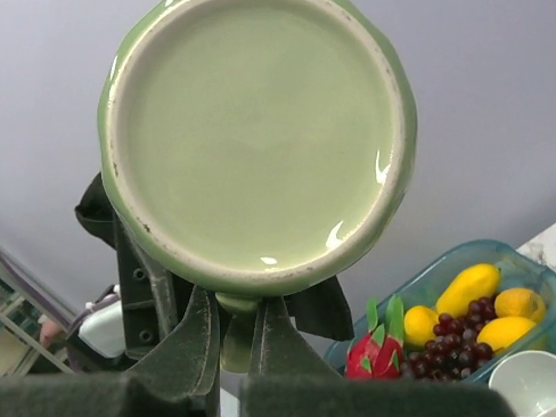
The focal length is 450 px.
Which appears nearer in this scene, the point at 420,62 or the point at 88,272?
the point at 420,62

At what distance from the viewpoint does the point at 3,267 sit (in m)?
0.744

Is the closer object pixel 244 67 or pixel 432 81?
pixel 244 67

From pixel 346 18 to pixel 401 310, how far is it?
0.696 metres

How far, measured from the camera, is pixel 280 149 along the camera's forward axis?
109 mm

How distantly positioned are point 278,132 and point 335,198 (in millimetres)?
21

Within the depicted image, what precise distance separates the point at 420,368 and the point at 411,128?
1.921 ft

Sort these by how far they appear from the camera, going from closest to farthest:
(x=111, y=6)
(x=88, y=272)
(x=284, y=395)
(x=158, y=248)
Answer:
(x=284, y=395), (x=158, y=248), (x=111, y=6), (x=88, y=272)

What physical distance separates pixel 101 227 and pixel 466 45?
63.3 cm

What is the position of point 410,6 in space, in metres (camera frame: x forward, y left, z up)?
(0.686, -0.197, 0.300)

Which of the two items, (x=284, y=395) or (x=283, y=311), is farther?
(x=283, y=311)

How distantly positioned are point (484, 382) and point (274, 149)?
551 mm

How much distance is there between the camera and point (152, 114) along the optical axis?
10.9 centimetres

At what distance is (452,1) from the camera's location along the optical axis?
2.258 feet

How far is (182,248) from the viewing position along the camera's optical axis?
10.6 cm

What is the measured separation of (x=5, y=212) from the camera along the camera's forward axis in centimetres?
73.2

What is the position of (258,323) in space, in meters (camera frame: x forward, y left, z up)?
(0.106, 0.005, -0.027)

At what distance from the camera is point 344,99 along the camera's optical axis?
0.109m

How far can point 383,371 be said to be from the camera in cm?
66.3

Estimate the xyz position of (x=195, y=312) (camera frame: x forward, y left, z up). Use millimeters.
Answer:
(109, 21, -26)

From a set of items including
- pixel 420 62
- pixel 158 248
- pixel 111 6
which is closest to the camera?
pixel 158 248

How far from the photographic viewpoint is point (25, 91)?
2.213 ft

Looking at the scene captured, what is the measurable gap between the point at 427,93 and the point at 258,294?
0.697 meters
